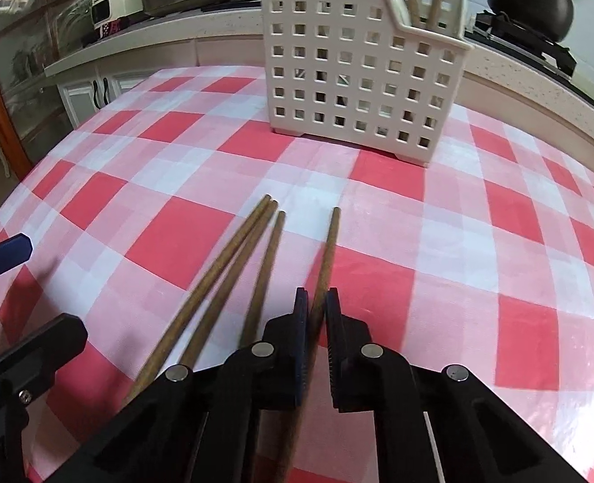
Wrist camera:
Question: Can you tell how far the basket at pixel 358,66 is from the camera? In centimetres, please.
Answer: 15.5 cm from the camera.

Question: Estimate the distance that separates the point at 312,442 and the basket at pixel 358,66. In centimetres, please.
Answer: My estimate is 21.5 cm.

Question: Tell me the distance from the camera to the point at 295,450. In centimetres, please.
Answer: Estimated at 8.9 cm.

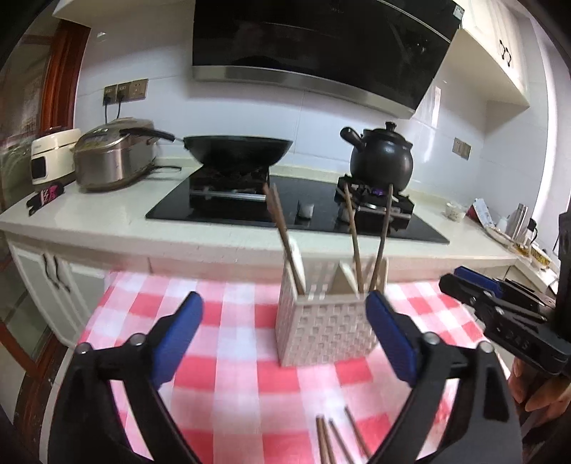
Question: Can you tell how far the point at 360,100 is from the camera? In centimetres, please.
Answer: 71.7 cm from the camera.

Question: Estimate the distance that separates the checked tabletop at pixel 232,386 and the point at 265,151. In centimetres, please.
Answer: My estimate is 47.9 cm.

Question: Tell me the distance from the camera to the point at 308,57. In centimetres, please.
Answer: Estimated at 56.6 cm.

